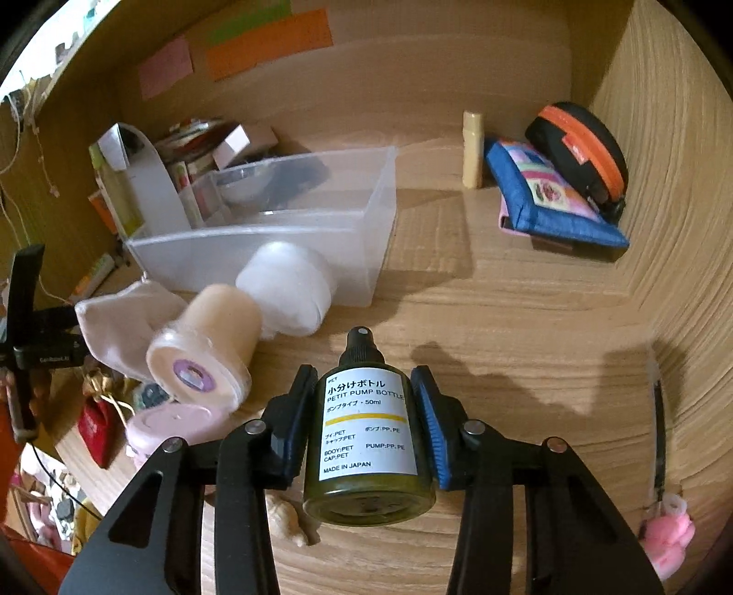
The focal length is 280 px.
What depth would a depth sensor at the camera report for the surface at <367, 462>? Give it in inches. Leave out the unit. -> 2.7
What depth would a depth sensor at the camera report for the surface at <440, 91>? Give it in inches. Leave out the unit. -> 11.1
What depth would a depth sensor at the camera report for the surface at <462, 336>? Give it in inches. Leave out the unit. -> 7.2
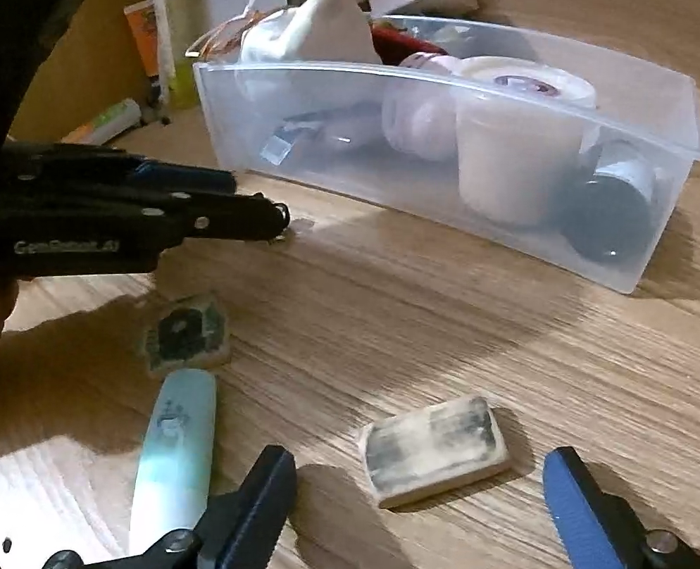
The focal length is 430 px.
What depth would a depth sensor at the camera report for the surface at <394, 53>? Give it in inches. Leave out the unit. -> 9.4
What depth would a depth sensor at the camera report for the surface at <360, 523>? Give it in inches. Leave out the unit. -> 4.2
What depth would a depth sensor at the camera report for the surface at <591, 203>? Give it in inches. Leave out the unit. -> 5.7
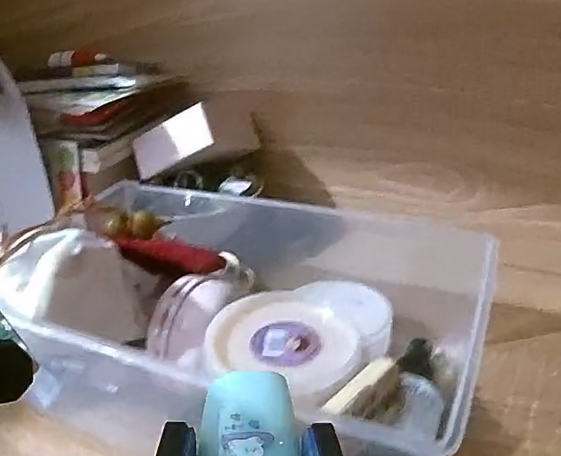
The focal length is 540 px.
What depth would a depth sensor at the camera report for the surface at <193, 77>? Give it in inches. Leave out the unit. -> 17.5
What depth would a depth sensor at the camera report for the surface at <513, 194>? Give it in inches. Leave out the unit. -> 14.9
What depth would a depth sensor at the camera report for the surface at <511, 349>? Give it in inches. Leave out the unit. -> 12.1
